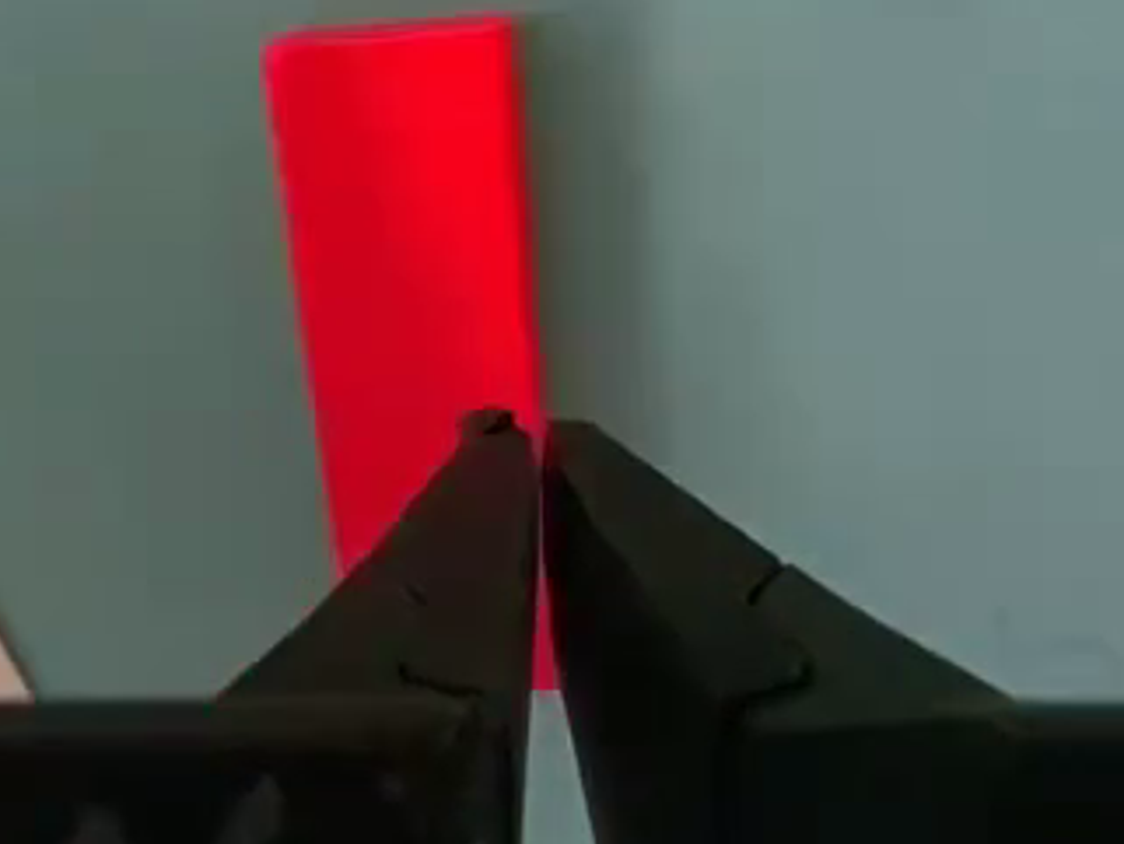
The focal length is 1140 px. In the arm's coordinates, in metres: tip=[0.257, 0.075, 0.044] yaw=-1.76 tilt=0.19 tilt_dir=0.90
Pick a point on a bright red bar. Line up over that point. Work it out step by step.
Bright red bar: at (400, 330)
Spot straight below the gripper: (561, 360)
Gap right in the image ≈ -0.018 m
Gap up in the image ≈ 0.007 m
Image right, in the arm's axes = (cos(yaw), sin(yaw)) = (cos(-1.76), sin(-1.76)) = (-0.188, -0.982)
Image up, in the arm's axes = (-sin(yaw), cos(yaw)) = (0.982, -0.188)
Move = gap right * image right + gap up * image up = -0.018 * (-0.188, -0.982) + 0.007 * (0.982, -0.188) = (0.010, 0.016) m
Goal = tip + move = (0.257, 0.075) + (0.010, 0.016) = (0.267, 0.091) m
Length of the move = sqrt(0.010^2 + 0.016^2) = 0.019 m
Already lined up (within 0.02 m)? 0.019 < 0.02, so yes
